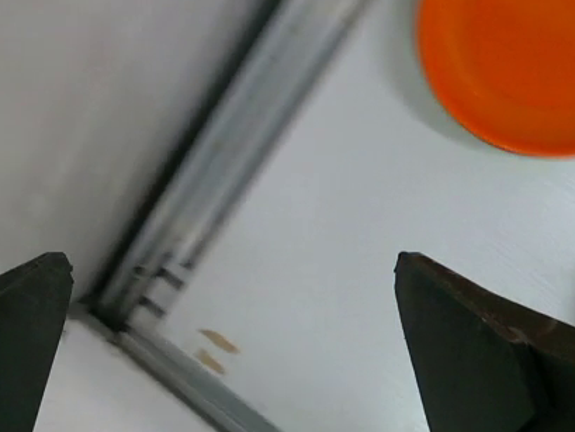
Is the spot at x=107, y=352 less than 600 mm away from where the picture was taken? Write 1 for yes and 0 for no.
Answer:
1
distance camera the spot at x=204, y=291
Give it in millimeters. Roughly is fine. Just the number.
Answer:
413
Work out how far the spot at x=328, y=40 is from the camera's viewpoint. Give it in millimeters. Roughly is fine. Just the number.
Answer:
383
I wonder if the spot at x=312, y=328 is further away from the camera than the spot at x=451, y=338. Write 1 for yes and 0 for no.
Answer:
1
I'm checking: the spot at x=464, y=348 further than 160 mm from the camera? Write 1 for yes and 0 for no.
Answer:
0
Based on this photo, what's the distance between the spot at x=328, y=40 and the spot at x=312, y=328 in millimeters? Roughly is fine. Just the number.
Answer:
204
please estimate depth for the spot at x=14, y=321
Give it in millimeters. Roughly is fine. Just the number.
Answer:
114
